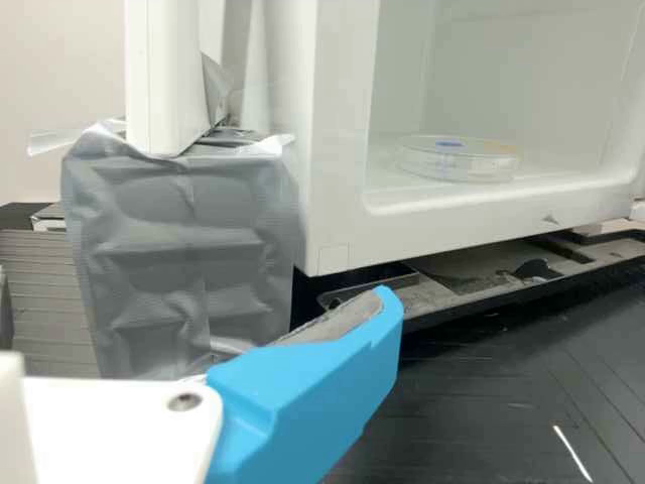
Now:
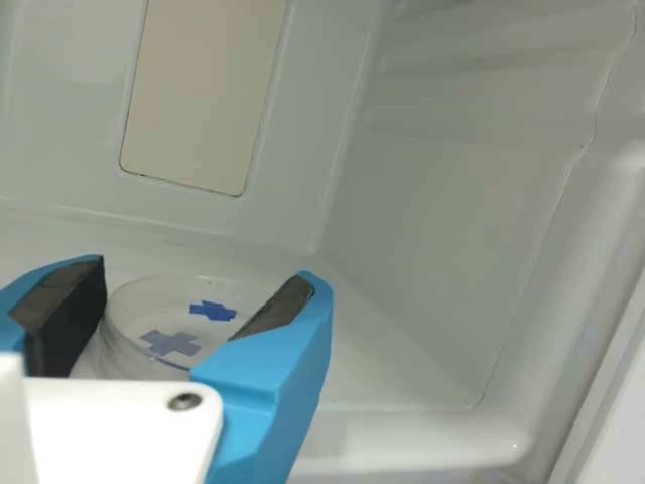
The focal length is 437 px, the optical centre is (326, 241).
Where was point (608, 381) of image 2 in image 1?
out of view
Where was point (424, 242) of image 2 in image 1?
[535, 88]
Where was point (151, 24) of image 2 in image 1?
out of view
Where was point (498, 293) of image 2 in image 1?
[606, 100]
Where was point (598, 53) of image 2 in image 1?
out of view
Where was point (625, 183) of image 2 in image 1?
out of view
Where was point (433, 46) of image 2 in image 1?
out of view
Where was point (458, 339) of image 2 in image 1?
[579, 138]
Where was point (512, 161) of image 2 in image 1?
[600, 16]
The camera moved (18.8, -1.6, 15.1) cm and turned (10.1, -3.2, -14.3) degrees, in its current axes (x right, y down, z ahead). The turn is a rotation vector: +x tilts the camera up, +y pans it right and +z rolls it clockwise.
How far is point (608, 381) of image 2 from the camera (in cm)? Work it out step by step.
Match in image 1: out of view, so can't triangulate
Estimated depth ≈ 17.3 cm
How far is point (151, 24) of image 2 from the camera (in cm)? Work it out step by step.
Match in image 1: out of view, so can't triangulate
Estimated depth ≈ 33.6 cm
